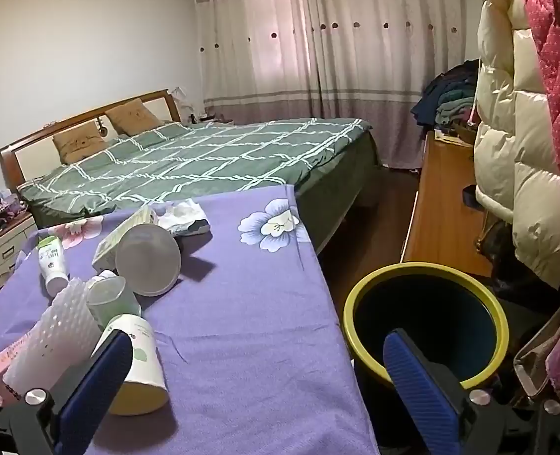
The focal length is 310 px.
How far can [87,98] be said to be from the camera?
85.54 inches

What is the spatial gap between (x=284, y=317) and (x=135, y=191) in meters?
1.211

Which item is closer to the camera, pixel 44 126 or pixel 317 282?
pixel 317 282

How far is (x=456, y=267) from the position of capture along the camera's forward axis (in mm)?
608

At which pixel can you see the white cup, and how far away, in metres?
(139, 370), 0.210 metres

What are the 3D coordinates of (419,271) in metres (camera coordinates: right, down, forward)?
(0.217, 0.064, 0.434)

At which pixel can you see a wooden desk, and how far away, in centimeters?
(443, 217), 81.0 centimeters

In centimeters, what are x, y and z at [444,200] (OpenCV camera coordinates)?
(54.6, -9.5, 90.4)

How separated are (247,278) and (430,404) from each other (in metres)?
0.324

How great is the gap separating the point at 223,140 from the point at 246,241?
69.11 inches

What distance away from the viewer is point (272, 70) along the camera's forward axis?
296.1 cm

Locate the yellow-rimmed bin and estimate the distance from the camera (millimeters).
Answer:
[424, 321], 450 millimeters

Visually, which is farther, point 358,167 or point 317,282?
point 358,167

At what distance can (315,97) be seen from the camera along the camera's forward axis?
2.902 m

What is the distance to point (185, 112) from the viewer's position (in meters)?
3.204

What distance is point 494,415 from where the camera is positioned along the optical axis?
54 mm

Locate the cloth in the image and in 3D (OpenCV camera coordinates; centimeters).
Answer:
(250,321), at (-3.1, 10.0, 31.3)

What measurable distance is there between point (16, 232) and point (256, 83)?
273.2 centimetres

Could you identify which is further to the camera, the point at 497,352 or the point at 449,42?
the point at 449,42

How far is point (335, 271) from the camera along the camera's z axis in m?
1.636

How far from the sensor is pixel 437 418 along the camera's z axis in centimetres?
6.5
